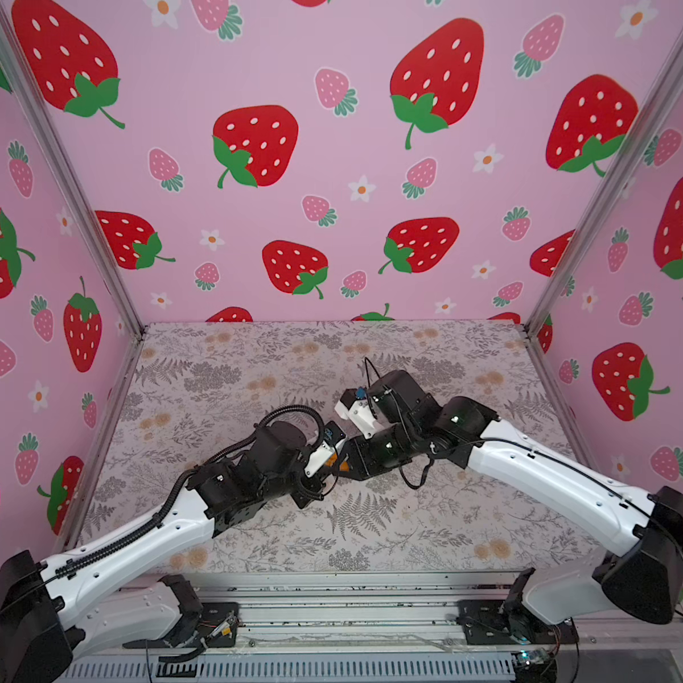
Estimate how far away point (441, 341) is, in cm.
120.5
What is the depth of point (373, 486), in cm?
92.8
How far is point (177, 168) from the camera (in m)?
0.92
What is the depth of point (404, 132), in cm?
86.6
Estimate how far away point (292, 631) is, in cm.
75.2
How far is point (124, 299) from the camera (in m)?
1.16
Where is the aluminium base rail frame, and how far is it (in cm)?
(401, 629), 75.5 cm
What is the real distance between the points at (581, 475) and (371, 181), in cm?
74.5
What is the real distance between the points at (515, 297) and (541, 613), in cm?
84.7
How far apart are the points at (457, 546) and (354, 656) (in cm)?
28.9
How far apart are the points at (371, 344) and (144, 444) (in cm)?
65.8
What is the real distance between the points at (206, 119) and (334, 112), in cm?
26.0
